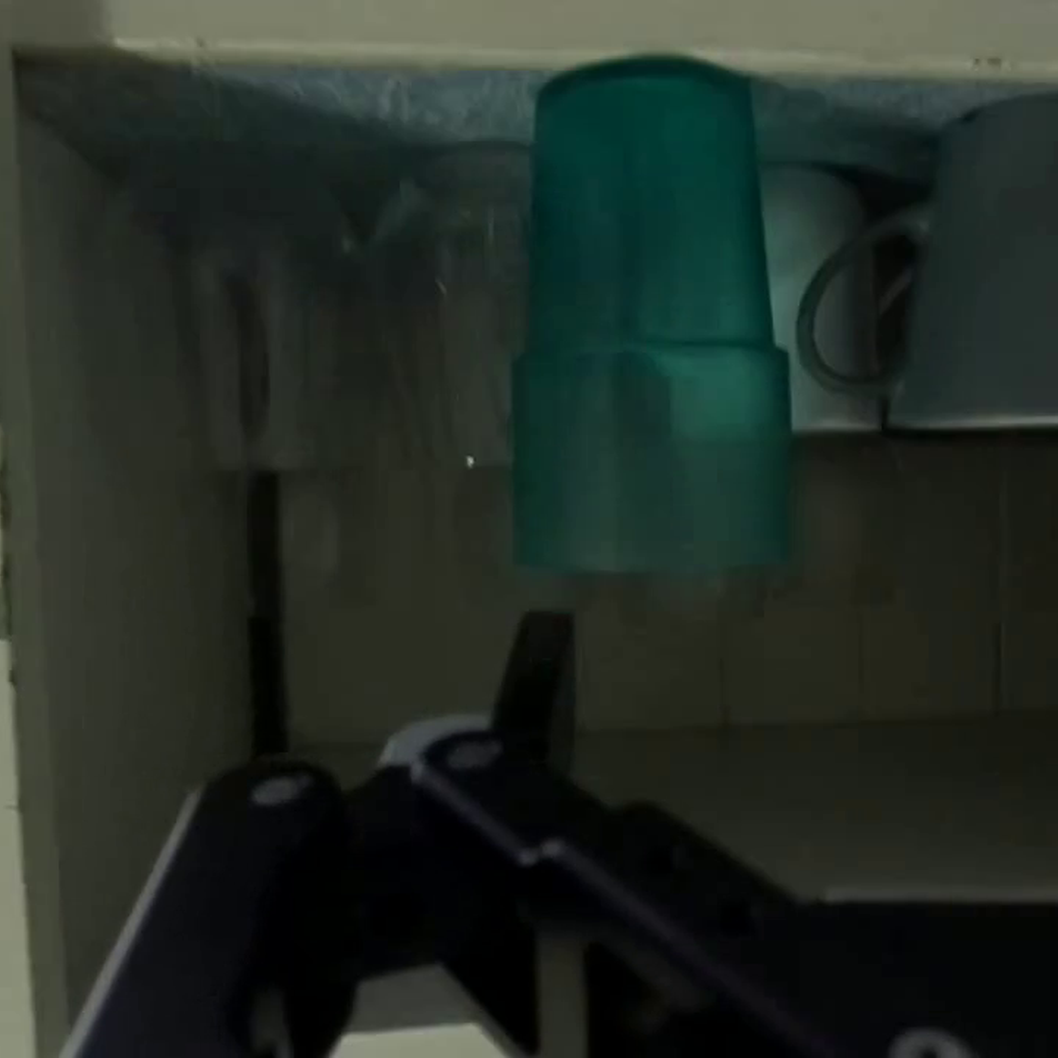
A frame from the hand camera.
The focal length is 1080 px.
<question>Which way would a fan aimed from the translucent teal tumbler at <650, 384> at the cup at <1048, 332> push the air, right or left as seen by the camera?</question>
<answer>Right.</answer>
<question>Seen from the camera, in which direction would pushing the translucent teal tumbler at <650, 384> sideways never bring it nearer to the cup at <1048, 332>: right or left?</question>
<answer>Left.</answer>
